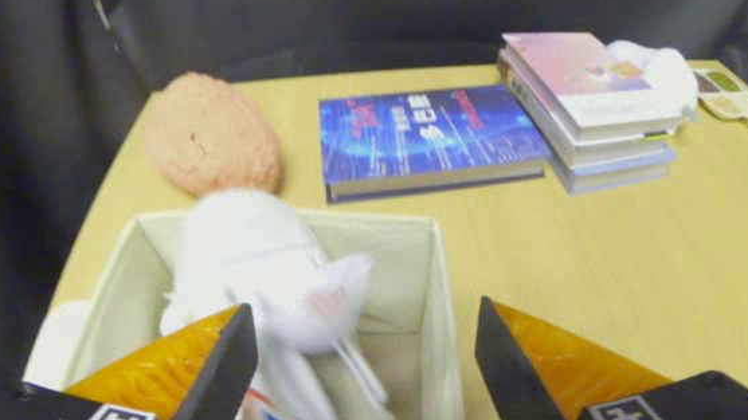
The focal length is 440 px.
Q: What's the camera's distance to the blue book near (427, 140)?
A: 49.8 centimetres
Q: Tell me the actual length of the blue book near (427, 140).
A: 26.1 centimetres
